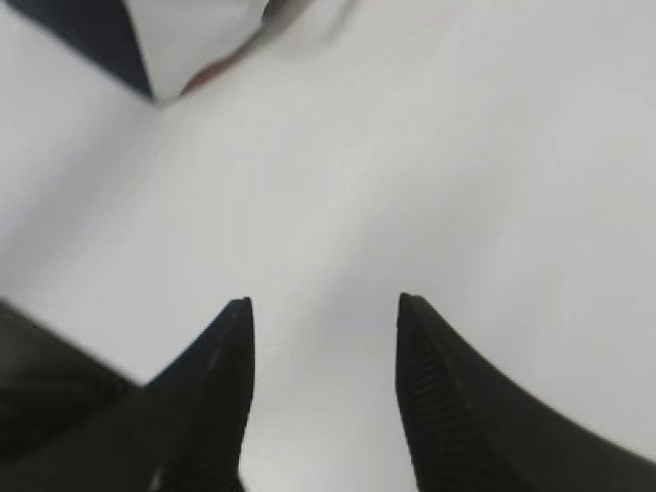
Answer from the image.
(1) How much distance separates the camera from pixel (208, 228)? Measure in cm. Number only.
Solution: 34.4
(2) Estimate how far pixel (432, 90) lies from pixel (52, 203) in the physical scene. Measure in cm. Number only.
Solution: 29.2
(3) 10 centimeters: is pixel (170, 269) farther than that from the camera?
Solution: Yes
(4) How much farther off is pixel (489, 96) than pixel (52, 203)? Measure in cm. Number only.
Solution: 6.1
